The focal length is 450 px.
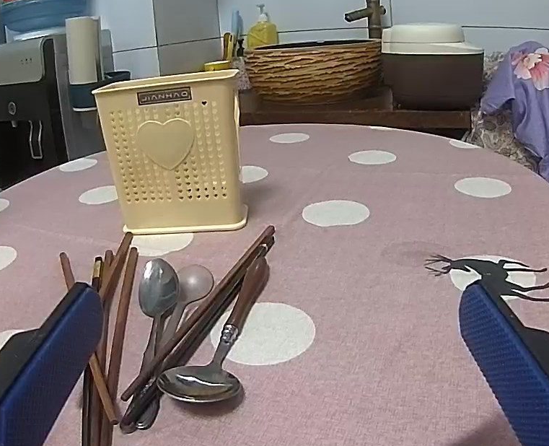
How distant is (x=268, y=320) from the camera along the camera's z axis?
314mm

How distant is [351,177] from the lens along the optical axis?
0.57 metres

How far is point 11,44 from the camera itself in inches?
36.50

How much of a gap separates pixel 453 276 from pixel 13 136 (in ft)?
3.87

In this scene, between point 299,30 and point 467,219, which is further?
point 299,30

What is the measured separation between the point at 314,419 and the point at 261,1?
1.41 meters

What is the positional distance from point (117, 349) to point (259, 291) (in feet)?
0.39

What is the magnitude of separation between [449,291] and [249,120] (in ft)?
2.65

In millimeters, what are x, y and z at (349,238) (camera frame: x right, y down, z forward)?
(71, 15, 419)

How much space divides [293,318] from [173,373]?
4.13 inches

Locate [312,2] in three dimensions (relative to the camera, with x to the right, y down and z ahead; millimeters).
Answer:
(121, -707, 1303)

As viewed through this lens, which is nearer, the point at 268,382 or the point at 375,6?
the point at 268,382

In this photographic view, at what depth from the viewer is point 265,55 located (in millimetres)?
1022

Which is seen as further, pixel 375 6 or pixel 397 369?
pixel 375 6

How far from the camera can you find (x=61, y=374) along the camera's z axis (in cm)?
8.7

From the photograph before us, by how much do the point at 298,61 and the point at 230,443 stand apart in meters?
0.92

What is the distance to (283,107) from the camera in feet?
3.40

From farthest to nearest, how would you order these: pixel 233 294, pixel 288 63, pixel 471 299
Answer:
pixel 288 63 > pixel 233 294 > pixel 471 299

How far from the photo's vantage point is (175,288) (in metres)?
0.33

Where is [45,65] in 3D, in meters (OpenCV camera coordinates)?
(-0.556, -0.362, 0.919)

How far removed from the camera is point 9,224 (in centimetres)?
50.1

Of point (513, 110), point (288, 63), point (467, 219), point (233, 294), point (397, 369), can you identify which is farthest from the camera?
point (288, 63)

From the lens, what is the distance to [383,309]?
31.1cm
